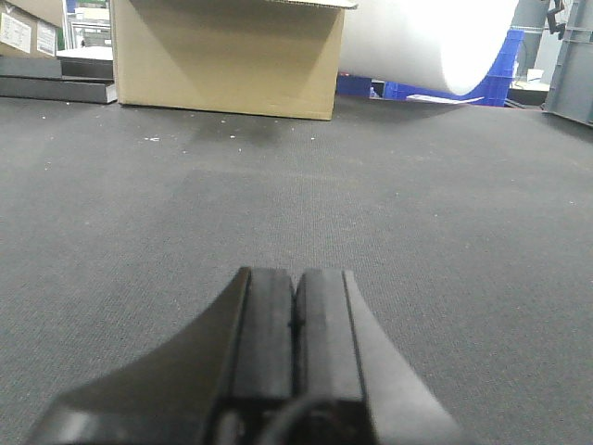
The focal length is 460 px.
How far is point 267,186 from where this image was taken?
0.586 metres

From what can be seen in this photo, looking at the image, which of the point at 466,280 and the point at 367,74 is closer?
the point at 466,280

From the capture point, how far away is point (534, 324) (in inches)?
13.98

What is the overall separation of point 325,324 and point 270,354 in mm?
14

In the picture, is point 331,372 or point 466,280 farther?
point 466,280

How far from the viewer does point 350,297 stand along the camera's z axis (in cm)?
9.9

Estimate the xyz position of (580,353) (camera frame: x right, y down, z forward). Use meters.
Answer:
(0.209, 0.108, 0.326)

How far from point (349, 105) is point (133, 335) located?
96.3 cm

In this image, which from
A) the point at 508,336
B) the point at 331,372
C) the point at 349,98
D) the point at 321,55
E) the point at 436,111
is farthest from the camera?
the point at 349,98

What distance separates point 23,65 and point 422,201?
0.834 m

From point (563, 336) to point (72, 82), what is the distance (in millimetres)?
928

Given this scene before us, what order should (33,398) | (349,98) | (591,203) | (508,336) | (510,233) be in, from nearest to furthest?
(33,398) → (508,336) → (510,233) → (591,203) → (349,98)

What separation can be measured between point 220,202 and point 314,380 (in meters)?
0.455

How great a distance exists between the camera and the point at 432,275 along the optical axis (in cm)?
41.2

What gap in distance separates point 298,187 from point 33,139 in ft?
1.359

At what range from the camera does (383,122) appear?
1004mm

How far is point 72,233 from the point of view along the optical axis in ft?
1.416

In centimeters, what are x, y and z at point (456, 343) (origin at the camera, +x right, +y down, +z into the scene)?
(12.1, 10.0, 32.6)

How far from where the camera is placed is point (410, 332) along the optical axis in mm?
333

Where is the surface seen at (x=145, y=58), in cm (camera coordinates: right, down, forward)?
(-27.3, -28.0, 90.5)

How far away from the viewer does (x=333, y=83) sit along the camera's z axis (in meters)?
0.959

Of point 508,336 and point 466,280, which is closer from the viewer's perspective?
point 508,336

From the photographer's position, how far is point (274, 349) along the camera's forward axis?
0.082 m
